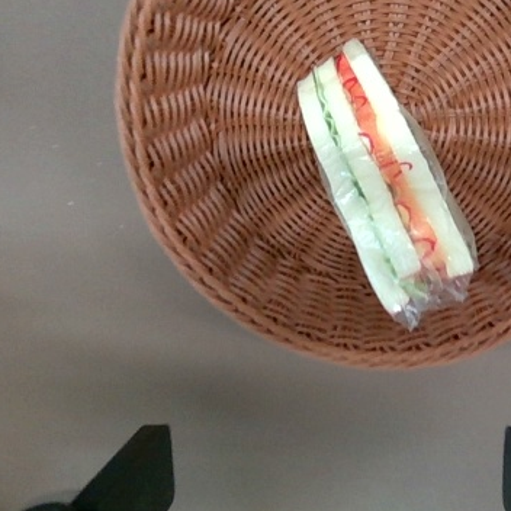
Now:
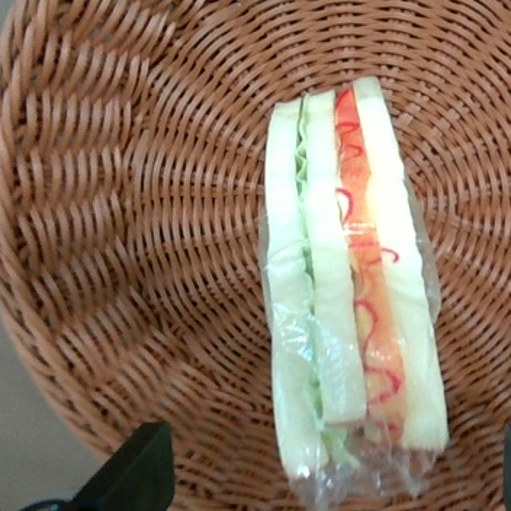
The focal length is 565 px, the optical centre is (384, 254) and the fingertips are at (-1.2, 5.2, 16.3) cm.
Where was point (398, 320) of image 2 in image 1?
[422, 206]
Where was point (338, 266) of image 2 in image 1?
[377, 185]
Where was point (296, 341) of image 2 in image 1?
[368, 240]
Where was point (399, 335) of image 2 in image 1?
[425, 215]
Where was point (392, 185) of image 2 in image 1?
[392, 117]
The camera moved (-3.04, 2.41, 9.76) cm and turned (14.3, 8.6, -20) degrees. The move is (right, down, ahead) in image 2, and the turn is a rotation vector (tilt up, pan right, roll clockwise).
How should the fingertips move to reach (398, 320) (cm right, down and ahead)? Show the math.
Match in image 1: (422, 206)
Lens distortion: small
Without the rotation = (422, 206) rotated by (-14.3, -8.6, 20) degrees = (328, 347)
Shift in x = 328 - 398 = -70 px
Pixels from centre = 328 - 384 = -56 px
Depth = (focal length × move right - pixels from centre × move ahead) / shift = (565 × (-3.04) - (-56) × 9.76) / (-70) = (-1717.6 - (-546.56)) / (-70) = -1171.04 / (-70) = 16.7 cm
Right of the camera = (x - centre x) × depth / focal length = (398 - 384) × 16.7 / 565 = 0.4 cm
Down from the camera = (y - centre y) × depth / focal length = (320 - 254) × 16.7 / 565 = 2.0 cm
Offset = (right, down, depth) - fingertips = (0.4, 2.0, 16.7) - (-1.2, 5.2, 16.3) = (1.6, -3.2, 0.4) cm
If I closed now, would that point be between the fingertips? no
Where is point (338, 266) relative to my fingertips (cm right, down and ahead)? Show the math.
Match in image 1: (377, 185)
Lens distortion: small
Without the rotation = (377, 185) rotated by (-14.3, -8.6, 20) degrees = (292, 311)
Shift in x = 292 - 338 = -46 px
Pixels from centre = 292 - 384 = -92 px
Depth = (focal length × move right - pixels from centre × move ahead) / shift = (565 × (-3.04) - (-92) × 9.76) / (-46) = (-1717.6 - (-897.92)) / (-46) = -819.68 / (-46) = 17.8 cm
Right of the camera = (x - centre x) × depth / focal length = (338 - 384) × 17.8 / 565 = -1.4 cm
Down from the camera = (y - centre y) × depth / focal length = (266 - 254) × 17.8 / 565 = 0.4 cm
Offset = (right, down, depth) - fingertips = (-1.4, 0.4, 17.8) - (-1.2, 5.2, 16.3) = (-0.2, -4.8, 1.5) cm
If I closed now, would that point be between the fingertips? no
